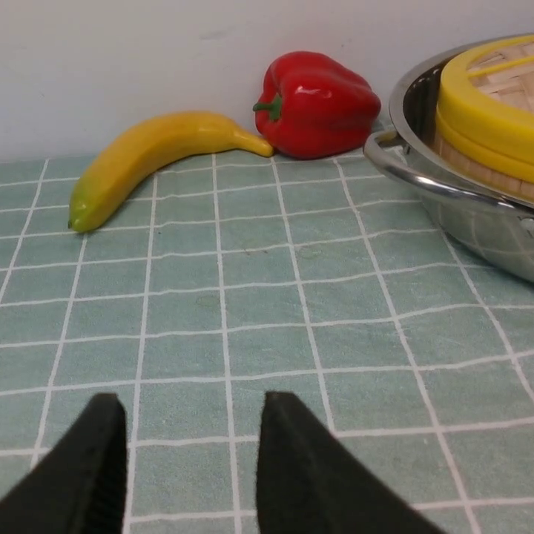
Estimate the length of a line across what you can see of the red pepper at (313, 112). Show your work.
True size ~ 8.1 cm
Edges: (295, 158), (335, 61)
Size in the image = sqrt((335 - 295)**2 + (158 - 61)**2) = 105 px
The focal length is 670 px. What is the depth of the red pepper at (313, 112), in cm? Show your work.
Depth = focal length * true size / size in the image = 670 * 8.1 / 105 = 51.7 cm
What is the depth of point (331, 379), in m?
0.343
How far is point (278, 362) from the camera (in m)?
0.358
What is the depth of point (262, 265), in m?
0.437
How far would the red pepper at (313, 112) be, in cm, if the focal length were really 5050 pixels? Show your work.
Depth = focal length * true size / size in the image = 5050 * 8.1 / 105 = 389.6 cm
